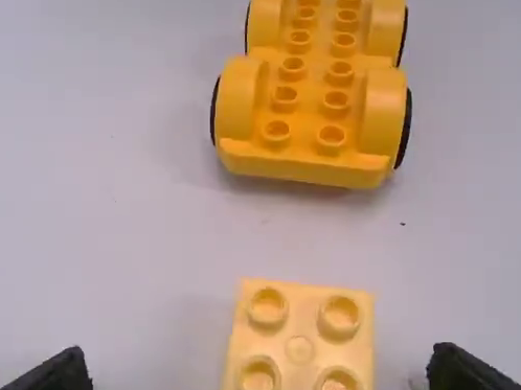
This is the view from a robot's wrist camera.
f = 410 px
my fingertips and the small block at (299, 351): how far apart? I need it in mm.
I'd put it at 13 millimeters.
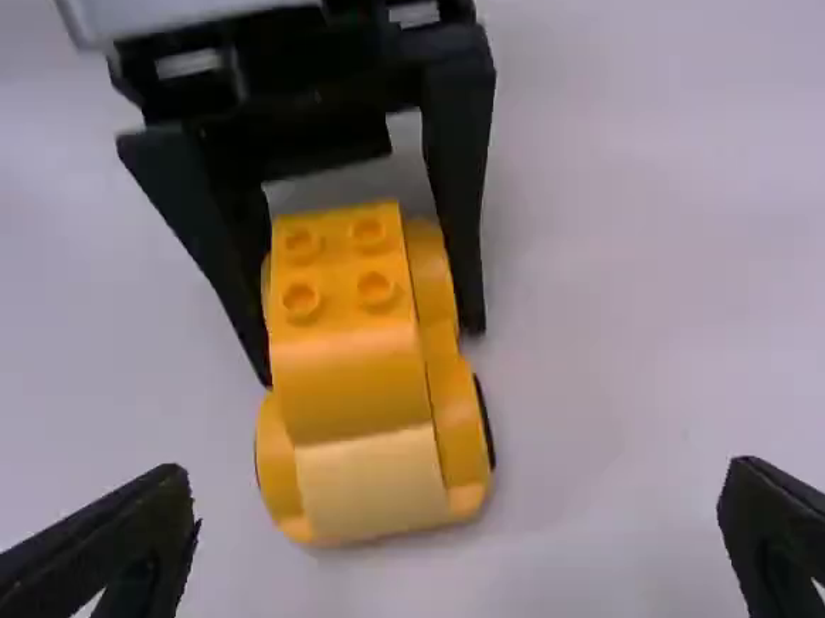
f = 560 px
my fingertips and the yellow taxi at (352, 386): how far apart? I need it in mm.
I'd put it at 39 millimeters.
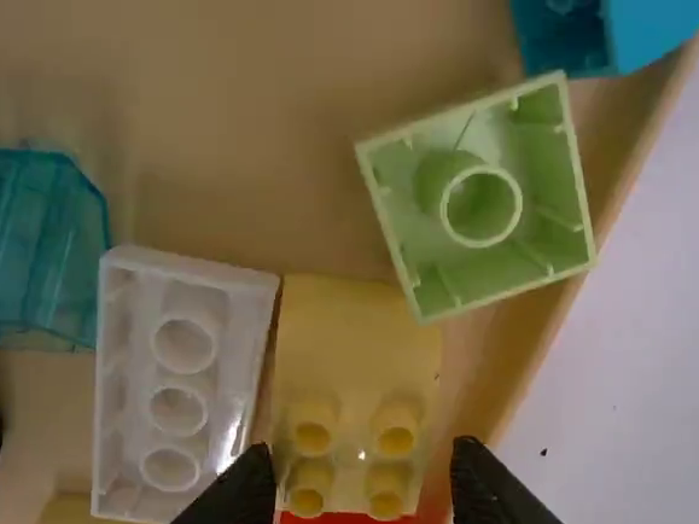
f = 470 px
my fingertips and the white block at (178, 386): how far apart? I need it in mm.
I'd put it at 42 millimeters.
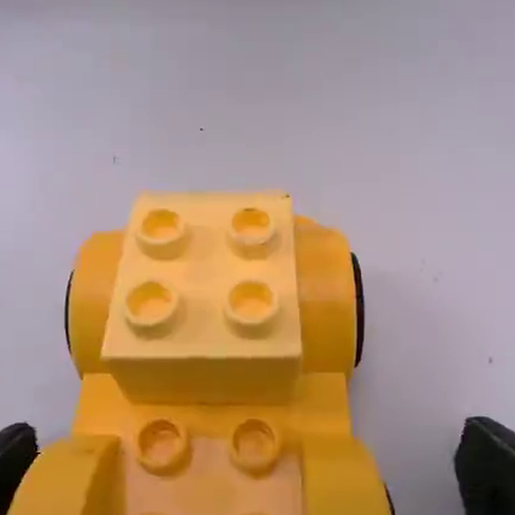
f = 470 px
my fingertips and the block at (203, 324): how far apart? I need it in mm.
I'd put it at 34 millimeters.
